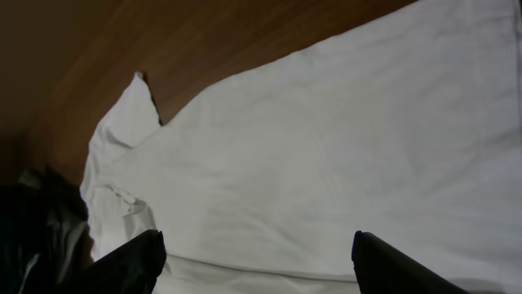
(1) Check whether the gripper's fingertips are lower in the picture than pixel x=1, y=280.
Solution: No.
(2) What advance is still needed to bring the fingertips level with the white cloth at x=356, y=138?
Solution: Projected onto the approach axis, the distance from the fingertips to the white cloth at x=356, y=138 comes to 165 mm.
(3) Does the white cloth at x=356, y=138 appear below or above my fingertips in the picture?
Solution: The white cloth at x=356, y=138 appears above the fingertips in the picture.
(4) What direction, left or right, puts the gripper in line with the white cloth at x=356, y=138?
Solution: For alignment with the white cloth at x=356, y=138, the direction of travel is right.
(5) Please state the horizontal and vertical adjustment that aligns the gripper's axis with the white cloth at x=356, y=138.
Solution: The alignment correction needed for the white cloth at x=356, y=138 in the tool frame is 93 mm to the right and 28 mm down.
